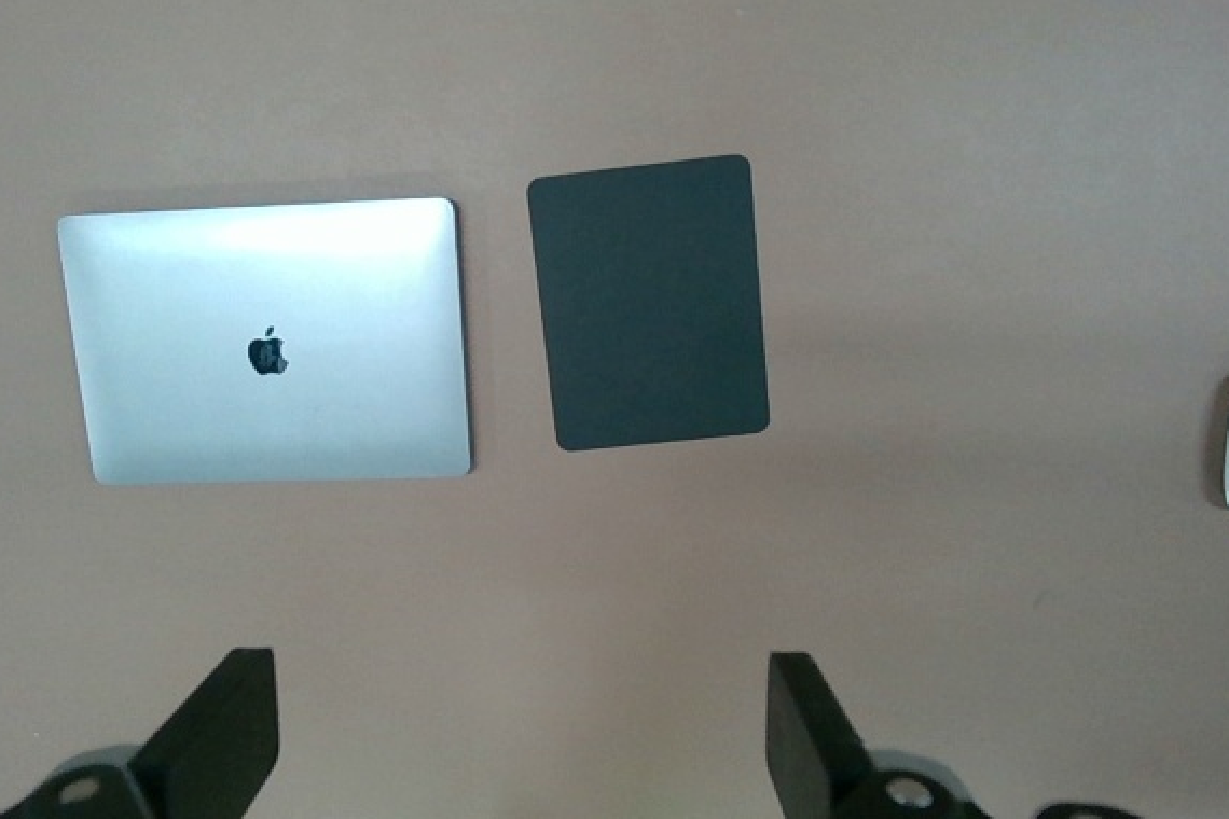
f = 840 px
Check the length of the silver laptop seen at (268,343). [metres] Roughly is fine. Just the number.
0.31
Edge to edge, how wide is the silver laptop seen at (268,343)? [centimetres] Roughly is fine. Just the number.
21
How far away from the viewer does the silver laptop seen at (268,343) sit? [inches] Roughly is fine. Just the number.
25
